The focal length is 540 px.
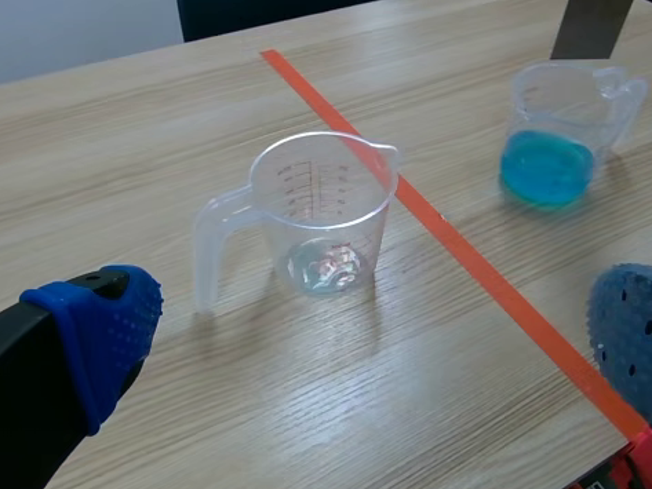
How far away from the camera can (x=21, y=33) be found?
94.4 cm

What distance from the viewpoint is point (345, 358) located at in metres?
0.36

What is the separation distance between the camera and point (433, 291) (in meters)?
0.40

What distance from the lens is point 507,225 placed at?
444 mm

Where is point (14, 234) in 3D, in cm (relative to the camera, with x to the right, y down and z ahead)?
(-25.2, -0.8, 43.7)

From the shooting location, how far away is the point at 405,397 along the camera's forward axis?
13.28 inches

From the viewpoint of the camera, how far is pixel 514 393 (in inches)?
13.32

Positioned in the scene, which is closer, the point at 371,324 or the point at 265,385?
the point at 265,385

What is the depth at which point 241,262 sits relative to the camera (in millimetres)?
416

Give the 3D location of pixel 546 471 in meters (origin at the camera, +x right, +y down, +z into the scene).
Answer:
(0.127, 0.131, 0.303)

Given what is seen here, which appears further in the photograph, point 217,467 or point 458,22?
point 458,22

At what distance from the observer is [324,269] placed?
363mm

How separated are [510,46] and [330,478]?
0.57 m

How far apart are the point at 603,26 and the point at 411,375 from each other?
26.6 centimetres

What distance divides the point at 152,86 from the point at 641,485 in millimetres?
565

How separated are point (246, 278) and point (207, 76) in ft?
1.00

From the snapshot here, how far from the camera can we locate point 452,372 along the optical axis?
13.75 inches

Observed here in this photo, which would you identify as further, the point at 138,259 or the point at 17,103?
the point at 17,103

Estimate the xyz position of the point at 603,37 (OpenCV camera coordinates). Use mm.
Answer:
(189, -141, 370)

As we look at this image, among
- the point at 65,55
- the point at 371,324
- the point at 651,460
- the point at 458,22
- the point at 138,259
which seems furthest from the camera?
the point at 65,55

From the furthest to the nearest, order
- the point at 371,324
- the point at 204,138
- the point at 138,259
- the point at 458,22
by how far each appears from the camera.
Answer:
the point at 458,22, the point at 204,138, the point at 138,259, the point at 371,324

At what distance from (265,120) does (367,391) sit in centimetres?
31.6

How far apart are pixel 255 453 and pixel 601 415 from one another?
0.699 ft
